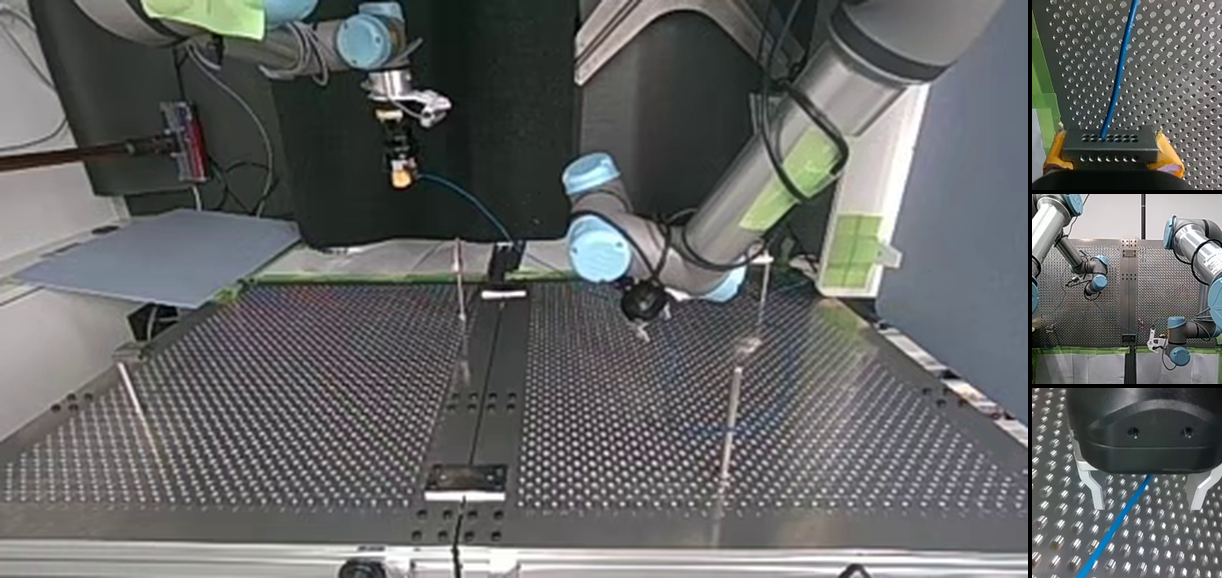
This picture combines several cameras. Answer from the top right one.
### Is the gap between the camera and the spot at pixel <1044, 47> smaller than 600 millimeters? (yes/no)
Yes

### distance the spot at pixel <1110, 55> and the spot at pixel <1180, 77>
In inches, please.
In the real scene, the spot at pixel <1110, 55> and the spot at pixel <1180, 77> are separated by 4.4 inches, point to point.

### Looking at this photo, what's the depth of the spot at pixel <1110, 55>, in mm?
The estimated depth of the spot at pixel <1110, 55> from the camera is 414 millimeters.

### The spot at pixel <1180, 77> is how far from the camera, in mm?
Relative to the camera, the spot at pixel <1180, 77> sits at a depth of 418 millimeters.

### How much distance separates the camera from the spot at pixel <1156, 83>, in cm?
Seen from the camera, the spot at pixel <1156, 83> lies at a depth of 42.4 centimeters.

